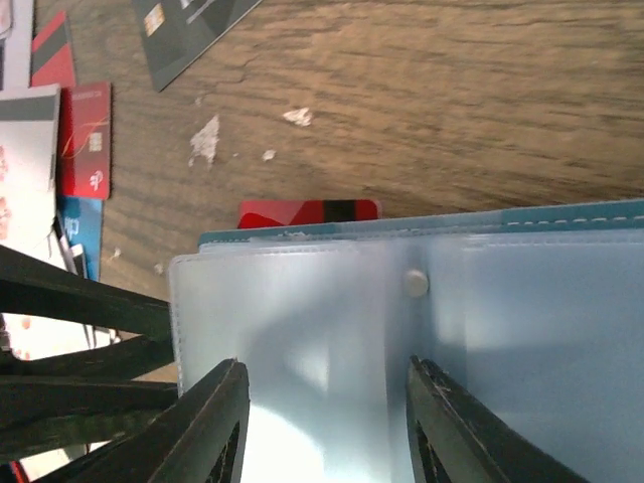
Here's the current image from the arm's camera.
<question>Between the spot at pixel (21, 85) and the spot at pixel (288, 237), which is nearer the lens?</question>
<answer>The spot at pixel (288, 237)</answer>
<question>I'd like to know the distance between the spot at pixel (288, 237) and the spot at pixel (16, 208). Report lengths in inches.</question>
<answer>About 8.1 inches</answer>
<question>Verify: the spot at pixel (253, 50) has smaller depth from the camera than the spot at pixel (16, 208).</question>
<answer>Yes</answer>
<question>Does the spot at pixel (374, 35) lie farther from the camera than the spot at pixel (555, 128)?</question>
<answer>Yes</answer>
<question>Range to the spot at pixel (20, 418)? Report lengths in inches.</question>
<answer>About 3.0 inches</answer>
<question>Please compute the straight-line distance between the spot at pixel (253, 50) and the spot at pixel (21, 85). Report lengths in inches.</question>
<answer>About 7.1 inches</answer>
